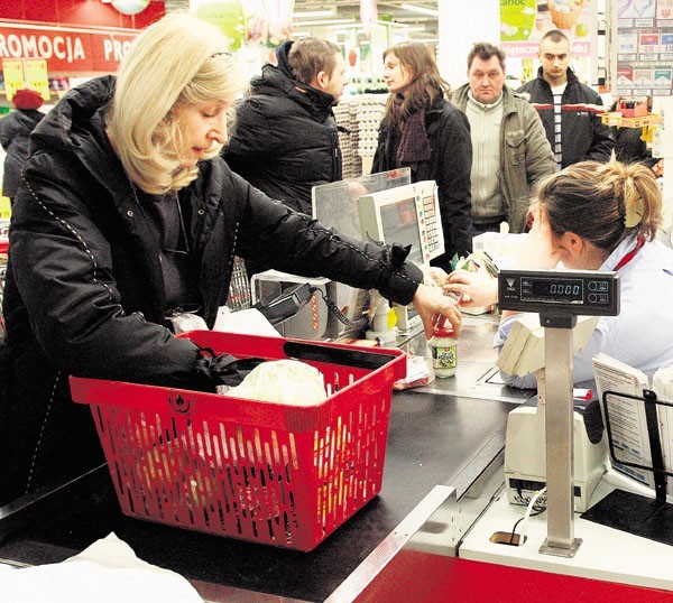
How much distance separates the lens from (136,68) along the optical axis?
1666 mm

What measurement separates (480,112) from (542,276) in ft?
12.9

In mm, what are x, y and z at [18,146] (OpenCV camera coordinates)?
(-2272, -1110, 6254)

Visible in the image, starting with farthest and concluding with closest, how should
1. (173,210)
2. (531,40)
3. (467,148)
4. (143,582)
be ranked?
(531,40) → (467,148) → (173,210) → (143,582)

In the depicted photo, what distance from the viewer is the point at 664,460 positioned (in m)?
1.78

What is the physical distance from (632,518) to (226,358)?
89 centimetres

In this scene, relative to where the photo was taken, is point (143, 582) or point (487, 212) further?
point (487, 212)

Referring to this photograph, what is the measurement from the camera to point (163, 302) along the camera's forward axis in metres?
1.78

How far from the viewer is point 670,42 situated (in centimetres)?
414

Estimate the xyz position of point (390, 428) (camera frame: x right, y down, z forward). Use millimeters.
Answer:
(132, 310, 2131)

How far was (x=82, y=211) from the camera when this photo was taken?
5.30 ft

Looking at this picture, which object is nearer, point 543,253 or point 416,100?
point 543,253

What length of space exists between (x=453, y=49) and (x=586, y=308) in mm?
7456

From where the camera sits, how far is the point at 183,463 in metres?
1.50

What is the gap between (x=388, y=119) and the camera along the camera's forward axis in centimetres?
487

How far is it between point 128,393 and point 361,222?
1.53 meters

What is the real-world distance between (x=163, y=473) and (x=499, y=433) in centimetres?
89

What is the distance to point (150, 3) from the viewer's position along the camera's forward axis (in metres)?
12.7

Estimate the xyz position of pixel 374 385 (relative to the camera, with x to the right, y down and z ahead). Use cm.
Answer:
(7, 15, 154)

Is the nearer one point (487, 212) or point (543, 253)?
point (543, 253)

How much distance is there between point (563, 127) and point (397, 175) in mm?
2756

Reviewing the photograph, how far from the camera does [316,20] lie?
75.5ft

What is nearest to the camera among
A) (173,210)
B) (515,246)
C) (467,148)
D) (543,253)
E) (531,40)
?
(173,210)
